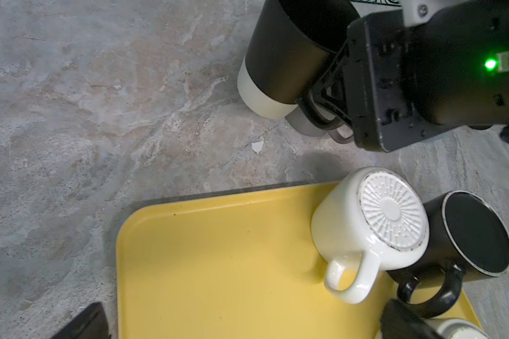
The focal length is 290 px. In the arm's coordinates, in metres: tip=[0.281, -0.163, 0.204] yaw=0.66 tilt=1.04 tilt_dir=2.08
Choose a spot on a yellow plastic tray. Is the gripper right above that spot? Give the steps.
Yellow plastic tray: pixel (216, 285)
Where the gripper would land: (185, 330)
Offset right in the picture: about 0.026 m
Offset up in the picture: about 0.035 m
Picture right, in the arm's axes = (cos(yaw), sin(yaw)) = (cos(0.66), sin(0.66)) = (0.790, 0.613)
Picture up, in the arm's axes = (-sin(yaw), cos(yaw)) = (-0.613, 0.790)
Move = offset right * picture right + offset up * picture up = 0.026 * (0.790, 0.613) + 0.035 * (-0.613, 0.790) = (-0.001, 0.044) m
New position = tip + move = (0.281, -0.163) + (-0.001, 0.044) = (0.280, -0.119) m
Length of the move = sqrt((-0.001)^2 + 0.044^2) = 0.044 m
Lined up (within 0.02 m)? 0.044 >= 0.02, so no
